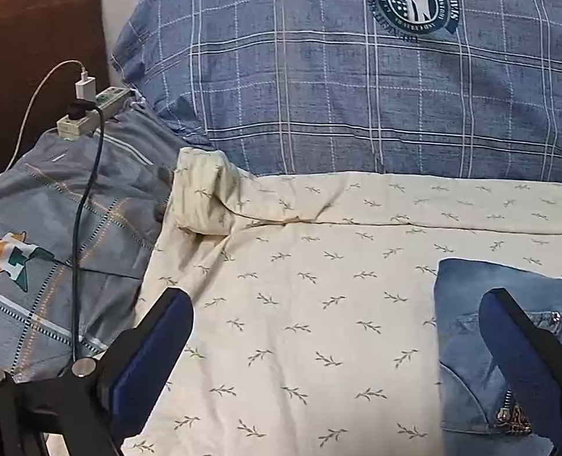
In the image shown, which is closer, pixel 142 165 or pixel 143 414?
pixel 143 414

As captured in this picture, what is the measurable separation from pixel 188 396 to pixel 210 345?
0.206 feet

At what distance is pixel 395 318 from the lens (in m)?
0.35

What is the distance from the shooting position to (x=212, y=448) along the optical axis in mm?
270

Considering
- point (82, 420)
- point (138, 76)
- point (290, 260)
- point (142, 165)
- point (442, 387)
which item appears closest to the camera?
point (82, 420)

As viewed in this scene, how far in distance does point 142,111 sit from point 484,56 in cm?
60.3

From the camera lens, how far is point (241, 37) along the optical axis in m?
0.55

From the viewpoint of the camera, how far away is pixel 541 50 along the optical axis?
0.42 meters

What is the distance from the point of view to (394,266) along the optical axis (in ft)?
1.35

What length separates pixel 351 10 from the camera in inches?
19.28

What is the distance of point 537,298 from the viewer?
252 millimetres

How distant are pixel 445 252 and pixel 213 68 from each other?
0.47m

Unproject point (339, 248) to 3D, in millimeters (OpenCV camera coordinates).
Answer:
(75, 26, 458)

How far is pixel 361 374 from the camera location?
30.8 centimetres

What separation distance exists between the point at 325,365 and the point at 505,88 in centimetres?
48.9

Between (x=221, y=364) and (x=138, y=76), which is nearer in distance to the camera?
(x=221, y=364)

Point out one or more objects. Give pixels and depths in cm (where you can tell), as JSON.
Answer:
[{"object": "power strip", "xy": [93, 114], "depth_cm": 56.2}, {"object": "large blue plaid bedding roll", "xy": [365, 82], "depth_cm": 51.8}, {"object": "grey pillow", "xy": [14, 286]}]

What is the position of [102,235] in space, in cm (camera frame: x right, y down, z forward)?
(-22.8, 1.5, 41.5)
